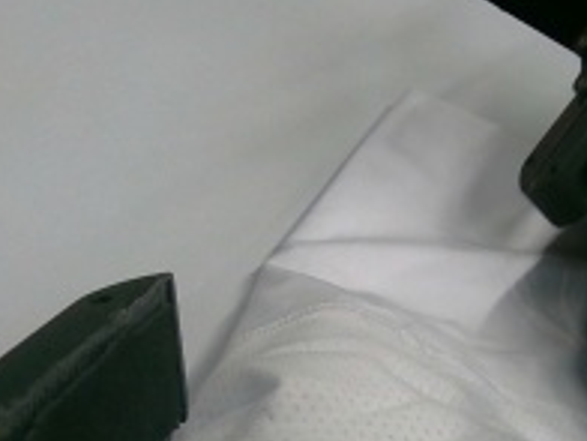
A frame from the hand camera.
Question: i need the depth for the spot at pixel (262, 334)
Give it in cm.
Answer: 15.3 centimetres.

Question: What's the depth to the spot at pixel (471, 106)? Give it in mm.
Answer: 311 millimetres.

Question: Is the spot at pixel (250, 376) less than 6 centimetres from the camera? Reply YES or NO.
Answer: NO.

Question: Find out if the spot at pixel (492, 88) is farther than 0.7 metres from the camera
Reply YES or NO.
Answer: NO.

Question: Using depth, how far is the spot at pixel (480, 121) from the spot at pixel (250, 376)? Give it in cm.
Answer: 20.9 centimetres.

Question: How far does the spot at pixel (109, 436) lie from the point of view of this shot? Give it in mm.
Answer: 76 millimetres.

